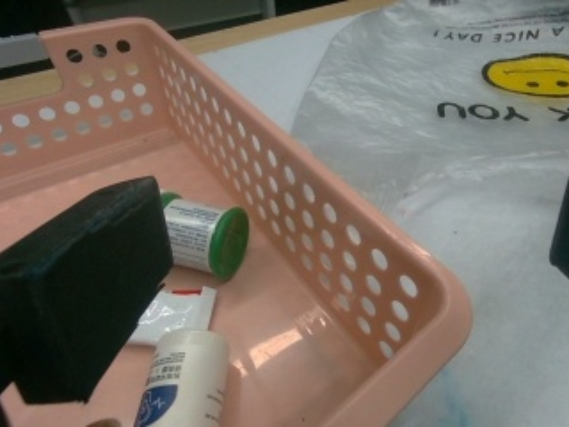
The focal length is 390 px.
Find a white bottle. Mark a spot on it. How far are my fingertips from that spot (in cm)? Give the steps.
Where the fingertips would meet: at (358, 197), depth ≈ 10.8 cm
White bottle: at (182, 395), depth ≈ 14.3 cm
Ahead = object depth − fingertip depth = 14.3 − 10.8 = 3.5 cm
Right of the fingertips ≈ -6.4 cm
Down from the fingertips ≈ 7.2 cm
Straight-line distance = √(ahead² + right² + down²) = √(3.5² + (-6.4)² + 7.2²) = 10.2 cm
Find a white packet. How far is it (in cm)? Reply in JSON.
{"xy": [180, 308], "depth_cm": 19.2}
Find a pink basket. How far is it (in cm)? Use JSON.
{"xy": [342, 317], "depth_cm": 19.2}
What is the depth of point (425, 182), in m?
0.28
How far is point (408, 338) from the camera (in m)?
0.15
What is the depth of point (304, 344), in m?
0.19
